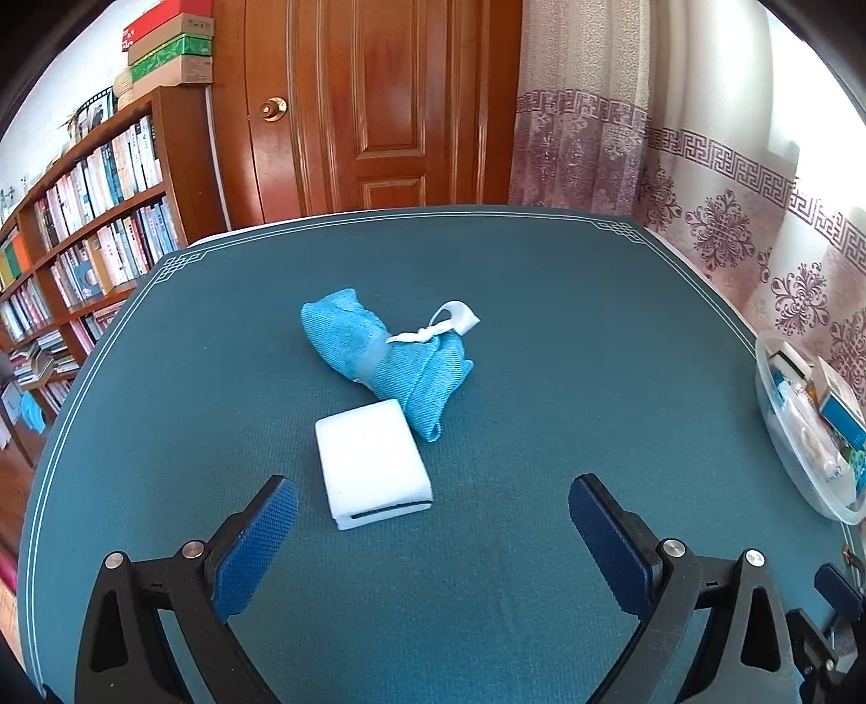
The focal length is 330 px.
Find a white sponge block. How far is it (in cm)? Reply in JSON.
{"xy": [374, 470], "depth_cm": 13.7}
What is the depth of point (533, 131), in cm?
50.4
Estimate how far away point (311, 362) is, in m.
0.22
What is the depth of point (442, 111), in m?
0.67
